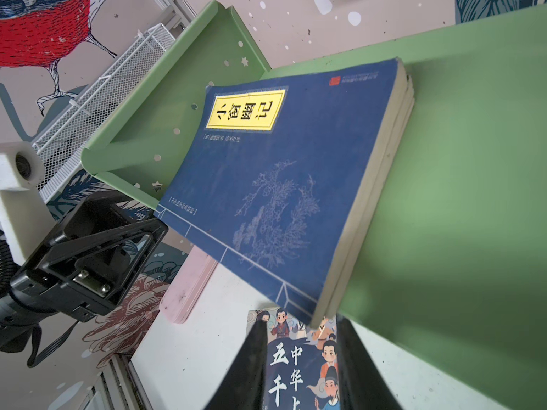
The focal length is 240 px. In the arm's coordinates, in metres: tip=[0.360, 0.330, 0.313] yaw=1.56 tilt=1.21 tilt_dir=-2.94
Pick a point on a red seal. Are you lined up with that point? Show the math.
Red seal: pixel (334, 81)
Where the gripper would land if it went straight down: (305, 332)
Offset right in the image ≈ 0.036 m
Offset up in the image ≈ 0.118 m
Image right, in the arm's axes = (cos(yaw), sin(yaw)) = (cos(1.56), sin(1.56)) = (0.011, 1.000)
Image up, in the arm's axes = (-sin(yaw), cos(yaw)) = (-1.000, 0.011)
Move = offset right · image right + offset up · image up = 0.036 · (0.011, 1.000) + 0.118 · (-1.000, 0.011) = (-0.118, 0.037) m
New position = tip + move = (0.360, 0.330) + (-0.118, 0.037) = (0.242, 0.367) m
Distance to move = √((-0.118)² + 0.037²) = 0.124 m
Lined up (within 0.02 m)? 0.124 ≥ 0.02, so no
